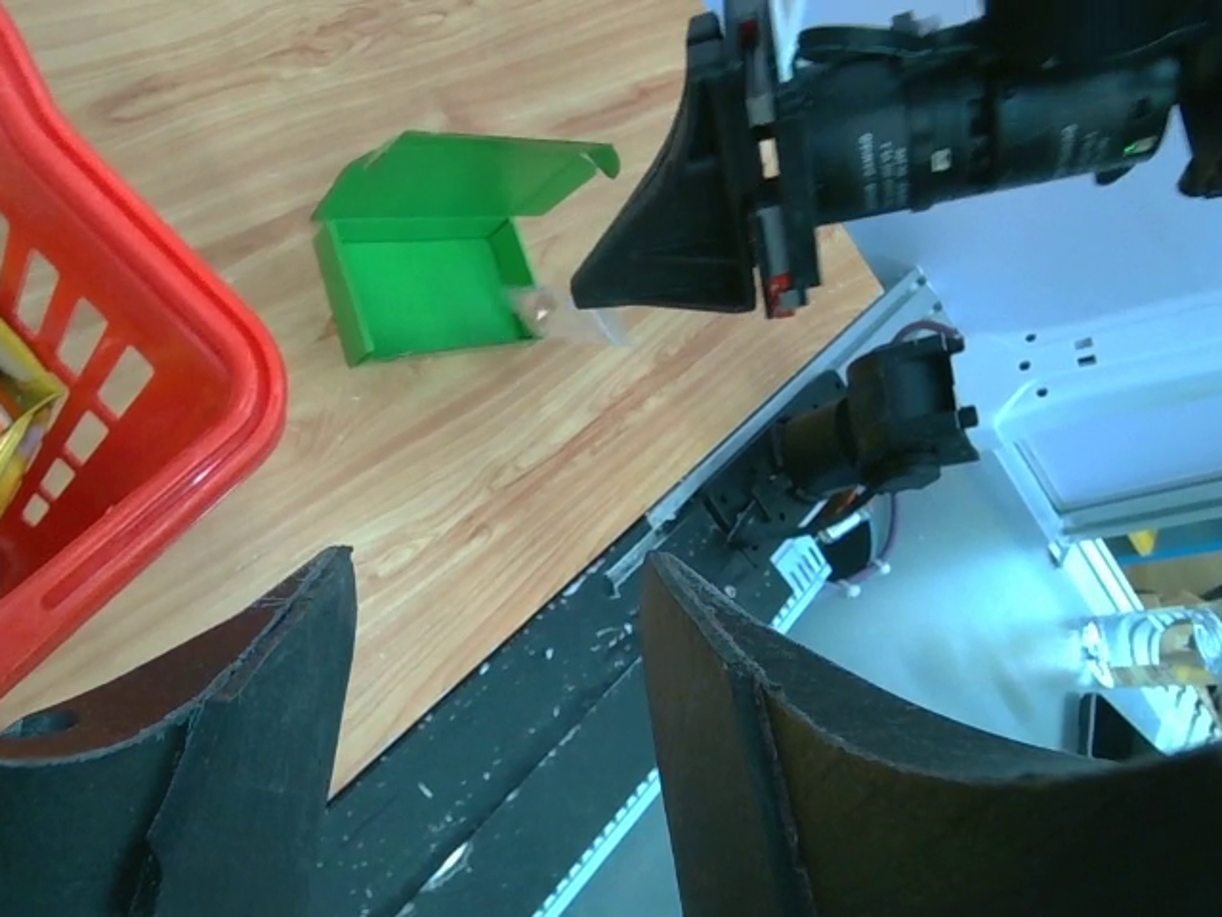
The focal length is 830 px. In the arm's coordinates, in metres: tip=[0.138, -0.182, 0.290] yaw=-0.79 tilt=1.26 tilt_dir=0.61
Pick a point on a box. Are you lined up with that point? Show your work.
Box: at (419, 243)
Where the gripper would land, going straight down: (212, 676)
Error right in the picture: about 0.092 m
Error up in the picture: about 0.265 m
Picture right, in the arm's axes = (cos(yaw), sin(yaw)) = (cos(-0.79), sin(-0.79)) = (0.704, -0.710)
Picture up, in the arm's axes = (-sin(yaw), cos(yaw)) = (0.710, 0.704)
Move = error right * picture right + error up * picture up = 0.092 * (0.704, -0.710) + 0.265 * (0.710, 0.704) = (0.253, 0.121) m
Target = tip + move = (0.138, -0.182) + (0.253, 0.121) = (0.391, -0.061) m
Distance to move = sqrt(0.253^2 + 0.121^2) = 0.280 m
Lined up (within 0.02 m)? 0.280 >= 0.02, so no
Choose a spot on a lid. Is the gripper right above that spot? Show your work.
Lid: at (440, 172)
Where the gripper would land, going straight down: (212, 676)
Error right in the picture: about 0.068 m
Error up in the picture: about 0.249 m
Picture right, in the arm's axes = (cos(yaw), sin(yaw)) = (cos(-0.79), sin(-0.79)) = (0.704, -0.710)
Picture up, in the arm's axes = (-sin(yaw), cos(yaw)) = (0.710, 0.704)
Move = error right * picture right + error up * picture up = 0.068 * (0.704, -0.710) + 0.249 * (0.710, 0.704) = (0.225, 0.127) m
Target = tip + move = (0.138, -0.182) + (0.225, 0.127) = (0.363, -0.055) m
Distance to move = sqrt(0.225^2 + 0.127^2) = 0.258 m
Lined up (within 0.02 m)? 0.258 >= 0.02, so no
